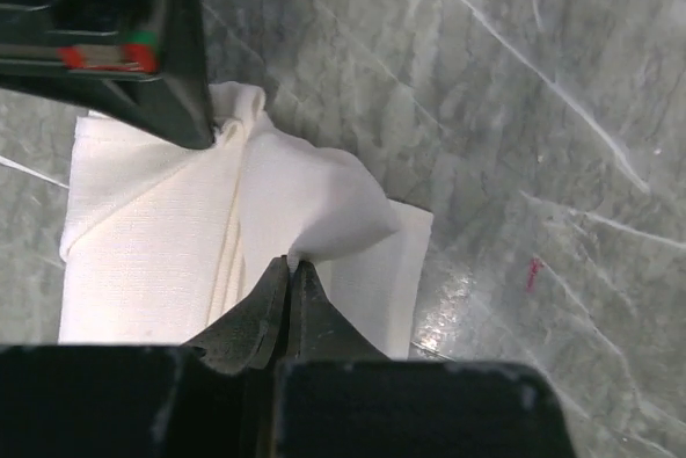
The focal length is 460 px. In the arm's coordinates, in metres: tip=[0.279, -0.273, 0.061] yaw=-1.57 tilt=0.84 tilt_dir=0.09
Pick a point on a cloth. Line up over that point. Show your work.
Cloth: at (174, 230)
Spot straight below the gripper: (311, 254)
Gap right in the picture ≈ -0.058 m
Gap up in the picture ≈ 0.009 m
Picture right, in the arm's axes = (cos(yaw), sin(yaw)) = (cos(-1.57), sin(-1.57)) = (0.001, -1.000)
Picture up, in the arm's axes = (-sin(yaw), cos(yaw)) = (1.000, 0.001)
Move = gap right · picture right + gap up · picture up = -0.058 · (0.001, -1.000) + 0.009 · (1.000, 0.001) = (0.009, 0.058) m
Goal = tip + move = (0.279, -0.273) + (0.009, 0.058) = (0.288, -0.215) m
Distance to move = √(0.009² + 0.058²) = 0.059 m
Already lined up (within 0.02 m)? 0.059 ≥ 0.02, so no
